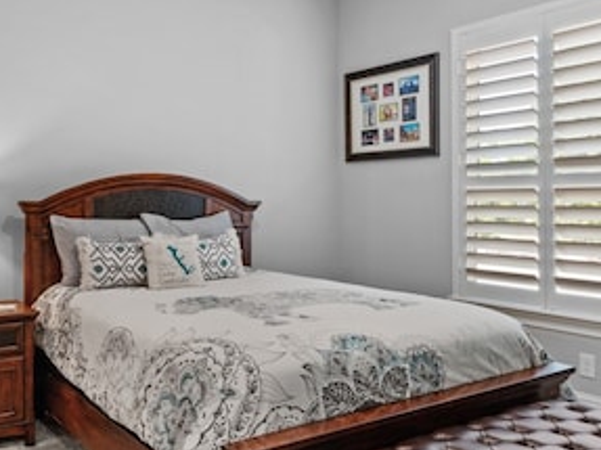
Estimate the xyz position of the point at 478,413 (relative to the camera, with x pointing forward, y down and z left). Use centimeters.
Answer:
(258, 68, -62)

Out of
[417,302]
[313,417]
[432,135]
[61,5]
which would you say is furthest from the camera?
[432,135]

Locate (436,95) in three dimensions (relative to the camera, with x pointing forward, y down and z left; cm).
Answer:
(449, -87, -87)

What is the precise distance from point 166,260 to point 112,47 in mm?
1465

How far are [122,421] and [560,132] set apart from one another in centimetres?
278

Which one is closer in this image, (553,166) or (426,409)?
(426,409)

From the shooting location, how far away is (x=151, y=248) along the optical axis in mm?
3472

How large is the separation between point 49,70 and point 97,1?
57 cm

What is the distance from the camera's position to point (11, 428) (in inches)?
120

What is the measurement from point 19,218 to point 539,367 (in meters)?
2.69

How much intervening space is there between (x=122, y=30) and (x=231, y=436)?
288 cm

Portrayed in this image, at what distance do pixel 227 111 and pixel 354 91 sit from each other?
1089mm

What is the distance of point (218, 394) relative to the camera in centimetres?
204

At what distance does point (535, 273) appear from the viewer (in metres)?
4.00

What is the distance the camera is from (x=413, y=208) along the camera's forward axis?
4.70 meters

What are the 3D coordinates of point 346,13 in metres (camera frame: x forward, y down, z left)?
(5.15, -1.67, -0.34)

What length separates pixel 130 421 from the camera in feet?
7.80

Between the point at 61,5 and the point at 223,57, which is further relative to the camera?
the point at 223,57

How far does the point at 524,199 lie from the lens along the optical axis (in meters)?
4.04

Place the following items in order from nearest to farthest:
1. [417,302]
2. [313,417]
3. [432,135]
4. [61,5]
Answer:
[313,417]
[417,302]
[61,5]
[432,135]

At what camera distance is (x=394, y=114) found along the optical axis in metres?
4.77

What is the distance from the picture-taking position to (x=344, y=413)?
222 cm

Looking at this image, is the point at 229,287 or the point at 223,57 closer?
the point at 229,287
